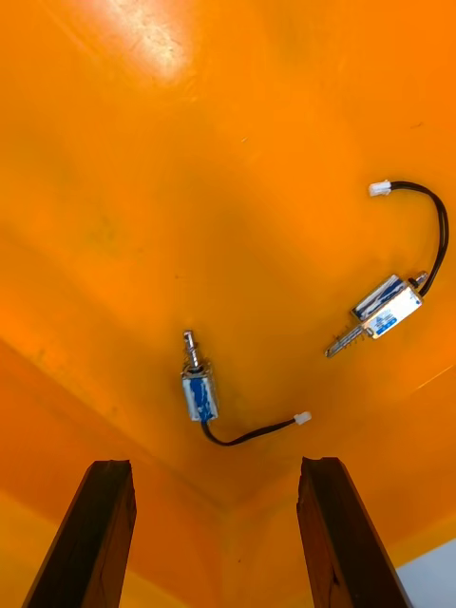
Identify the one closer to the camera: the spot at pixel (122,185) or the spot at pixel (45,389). spot at pixel (122,185)
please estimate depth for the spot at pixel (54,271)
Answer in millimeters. 181
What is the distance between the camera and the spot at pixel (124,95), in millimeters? 152
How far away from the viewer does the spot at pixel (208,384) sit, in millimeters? 194
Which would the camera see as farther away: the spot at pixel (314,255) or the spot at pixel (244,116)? spot at pixel (314,255)
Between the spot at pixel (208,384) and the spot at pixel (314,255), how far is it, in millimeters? 85
